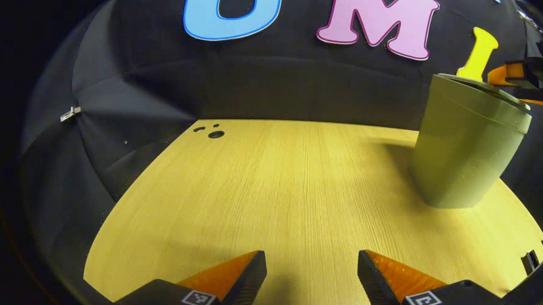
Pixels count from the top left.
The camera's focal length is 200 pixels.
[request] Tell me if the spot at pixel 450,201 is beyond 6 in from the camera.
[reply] Yes.
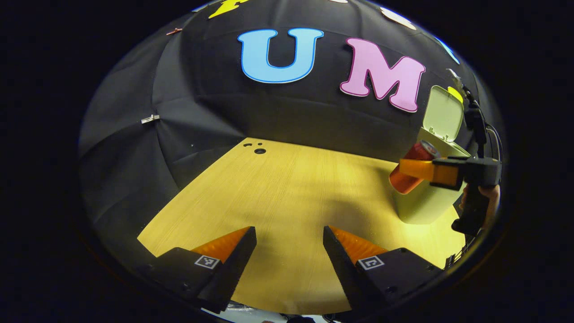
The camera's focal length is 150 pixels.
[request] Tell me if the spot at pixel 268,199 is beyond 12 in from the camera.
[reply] Yes.
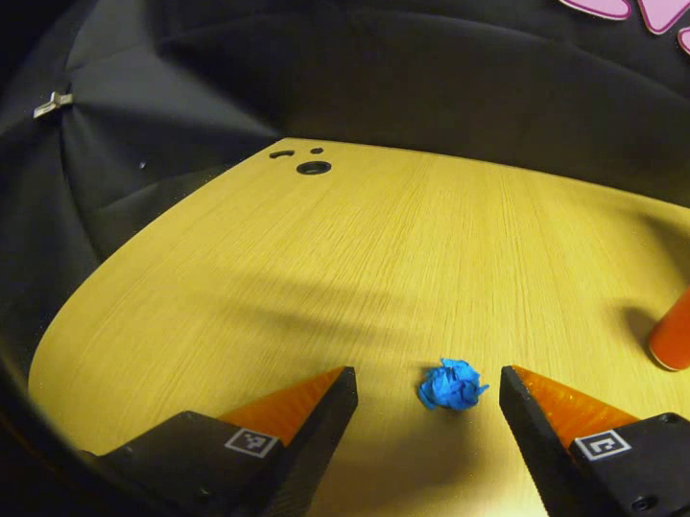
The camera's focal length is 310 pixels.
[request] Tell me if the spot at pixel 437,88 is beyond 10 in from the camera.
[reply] Yes.
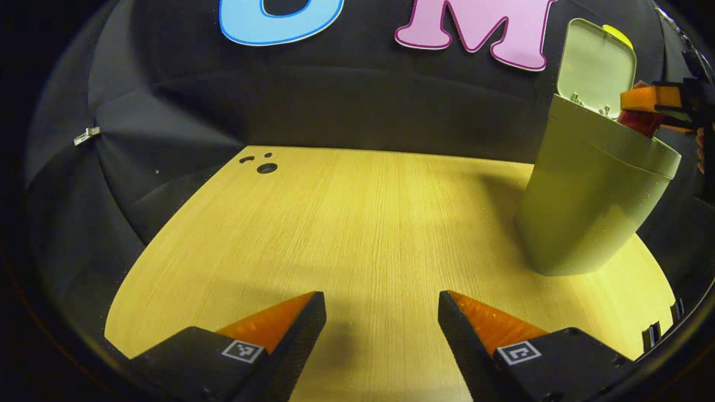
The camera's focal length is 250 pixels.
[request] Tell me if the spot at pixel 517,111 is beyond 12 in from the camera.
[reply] Yes.
